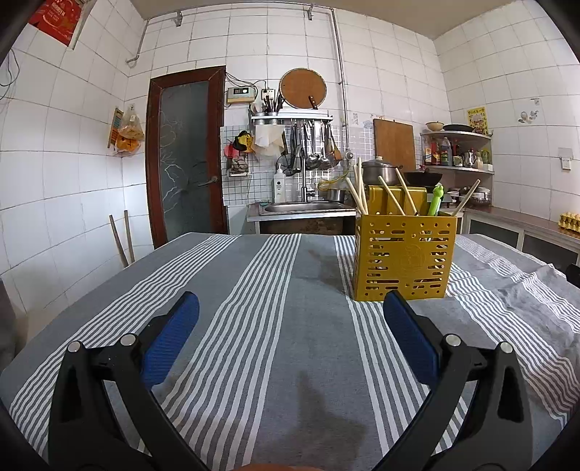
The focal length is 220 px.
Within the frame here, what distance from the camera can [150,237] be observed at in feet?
5.133

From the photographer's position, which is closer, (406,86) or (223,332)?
(223,332)

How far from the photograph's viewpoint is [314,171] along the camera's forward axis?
1591mm

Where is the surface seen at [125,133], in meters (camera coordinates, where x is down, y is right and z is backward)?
(-0.730, -1.221, -1.205)

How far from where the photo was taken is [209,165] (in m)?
1.537

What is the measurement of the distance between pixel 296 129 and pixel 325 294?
4.697 ft

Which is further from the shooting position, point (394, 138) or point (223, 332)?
point (394, 138)

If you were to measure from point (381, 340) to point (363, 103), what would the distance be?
189.9cm

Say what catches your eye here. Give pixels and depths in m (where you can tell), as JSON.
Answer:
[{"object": "green frog-topped utensil", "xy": [435, 198], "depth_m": 0.314}, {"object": "door", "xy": [186, 152], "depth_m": 1.497}, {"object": "sink counter", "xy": [304, 209]}, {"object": "grey striped tablecloth", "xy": [275, 311], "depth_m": 0.288}, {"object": "yellow perforated utensil holder", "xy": [403, 257], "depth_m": 0.284}]

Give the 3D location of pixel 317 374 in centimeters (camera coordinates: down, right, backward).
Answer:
(13.4, 2.6, -17.8)

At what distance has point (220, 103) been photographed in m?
1.431

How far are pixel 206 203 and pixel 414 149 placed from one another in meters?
1.865

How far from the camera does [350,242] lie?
1.927ft

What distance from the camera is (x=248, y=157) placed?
5.115 feet

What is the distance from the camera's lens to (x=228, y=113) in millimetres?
1460

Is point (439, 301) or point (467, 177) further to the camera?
point (467, 177)

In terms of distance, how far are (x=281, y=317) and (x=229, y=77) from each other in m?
1.780

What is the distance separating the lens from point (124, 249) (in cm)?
142.4
